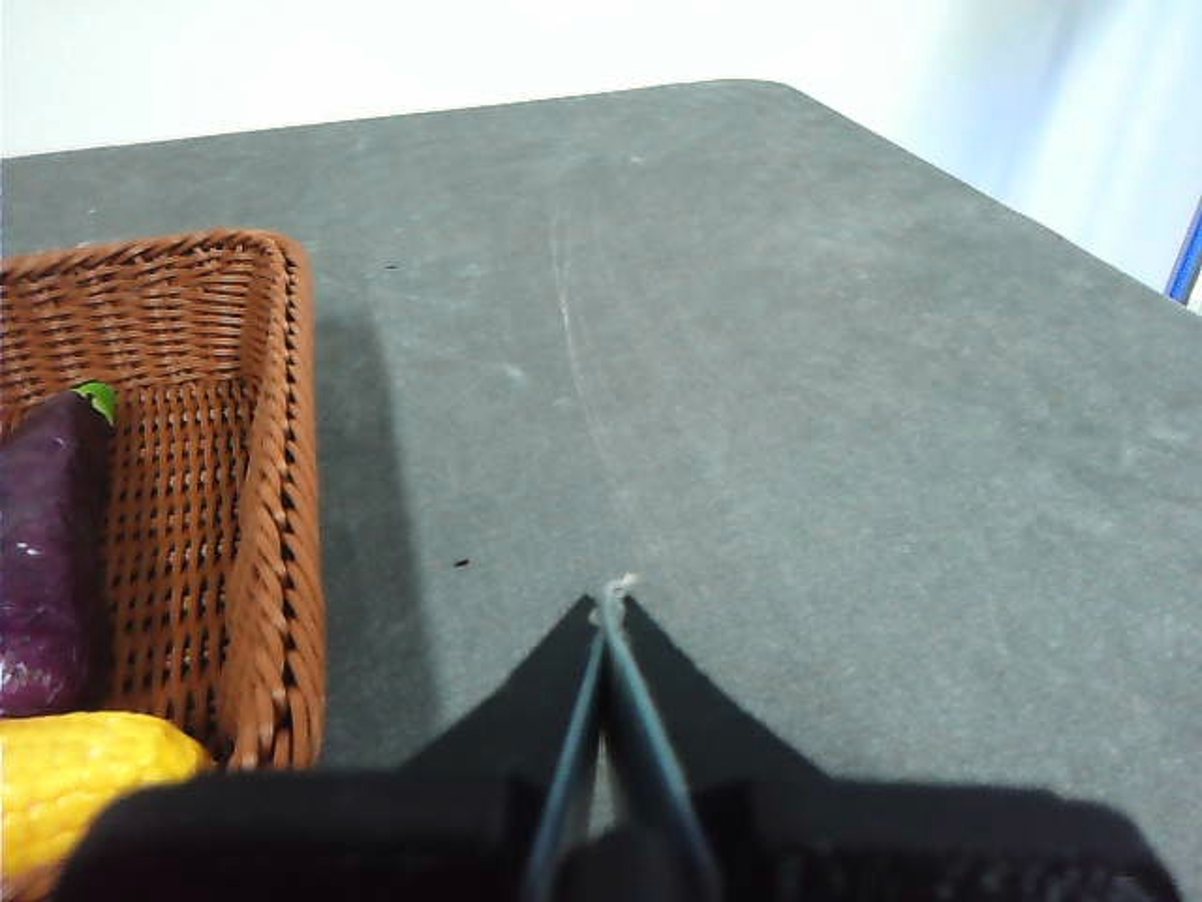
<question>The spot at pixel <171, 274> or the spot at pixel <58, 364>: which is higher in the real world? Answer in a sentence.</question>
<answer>The one that's higher is the spot at pixel <171, 274>.</answer>
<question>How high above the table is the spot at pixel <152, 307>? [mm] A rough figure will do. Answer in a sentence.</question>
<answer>The spot at pixel <152, 307> is 43 millimetres above the table.</answer>
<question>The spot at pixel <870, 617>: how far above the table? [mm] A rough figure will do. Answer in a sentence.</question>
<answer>Relative to the table, the height of the spot at pixel <870, 617> is 0 millimetres.</answer>
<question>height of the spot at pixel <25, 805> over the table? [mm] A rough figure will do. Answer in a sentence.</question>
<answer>Measured up from the table, the spot at pixel <25, 805> is at 47 millimetres.</answer>
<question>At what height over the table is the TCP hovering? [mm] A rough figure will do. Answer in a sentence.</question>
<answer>To bring its tips level with the table, the hand must descend 115 millimetres.</answer>
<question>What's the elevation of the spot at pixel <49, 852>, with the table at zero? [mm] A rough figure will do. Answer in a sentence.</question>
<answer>Measured up from the table, the spot at pixel <49, 852> is at 40 millimetres.</answer>
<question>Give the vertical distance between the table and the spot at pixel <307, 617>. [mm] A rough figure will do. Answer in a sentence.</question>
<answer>The spot at pixel <307, 617> is 66 millimetres above the table.</answer>
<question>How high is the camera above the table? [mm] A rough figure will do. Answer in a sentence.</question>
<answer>The lens's height over the table is 214 millimetres.</answer>
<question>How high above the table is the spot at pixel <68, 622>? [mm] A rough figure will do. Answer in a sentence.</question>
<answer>Measured up from the table, the spot at pixel <68, 622> is at 48 millimetres.</answer>
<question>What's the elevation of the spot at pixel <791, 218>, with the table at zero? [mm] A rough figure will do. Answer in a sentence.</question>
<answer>The spot at pixel <791, 218> is 0 millimetres above the table.</answer>
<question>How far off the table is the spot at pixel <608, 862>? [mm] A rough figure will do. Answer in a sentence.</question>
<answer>Measured up from the table, the spot at pixel <608, 862> is at 145 millimetres.</answer>
